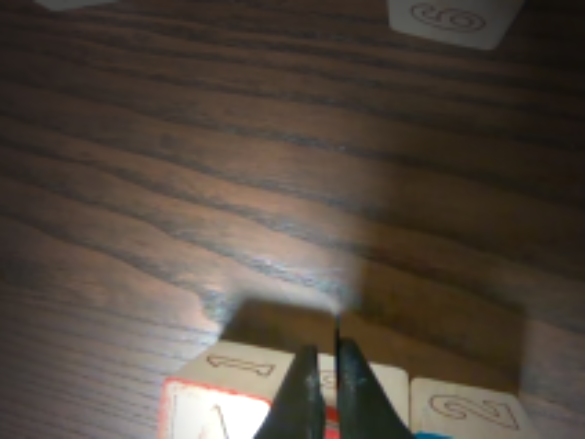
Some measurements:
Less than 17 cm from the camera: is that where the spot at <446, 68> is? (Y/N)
Y

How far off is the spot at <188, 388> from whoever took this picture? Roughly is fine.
about 10 cm

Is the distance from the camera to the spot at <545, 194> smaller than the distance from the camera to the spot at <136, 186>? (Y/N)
Y

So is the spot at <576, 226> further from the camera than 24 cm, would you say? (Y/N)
N

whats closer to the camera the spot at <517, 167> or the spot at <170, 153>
the spot at <517, 167>

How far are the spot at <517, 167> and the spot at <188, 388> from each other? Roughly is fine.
about 10 cm

